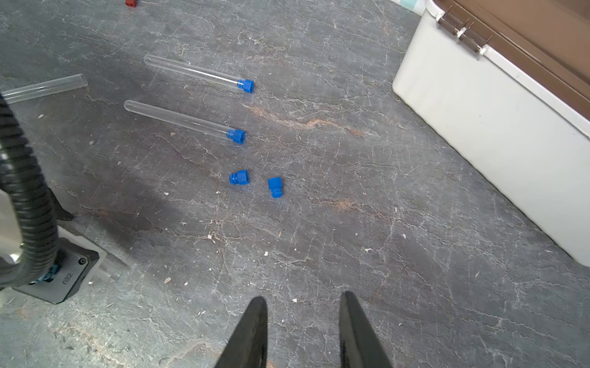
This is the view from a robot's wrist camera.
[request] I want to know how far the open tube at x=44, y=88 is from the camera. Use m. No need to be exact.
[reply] 0.34 m from the camera.
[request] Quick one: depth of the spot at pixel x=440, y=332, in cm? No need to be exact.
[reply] About 27 cm from the camera.
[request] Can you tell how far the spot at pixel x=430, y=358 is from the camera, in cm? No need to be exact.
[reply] I'd say 26 cm.
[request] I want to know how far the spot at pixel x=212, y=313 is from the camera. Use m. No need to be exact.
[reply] It's roughly 0.26 m from the lens.
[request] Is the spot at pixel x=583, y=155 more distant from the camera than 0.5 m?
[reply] No
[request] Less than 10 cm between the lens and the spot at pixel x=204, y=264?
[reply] No
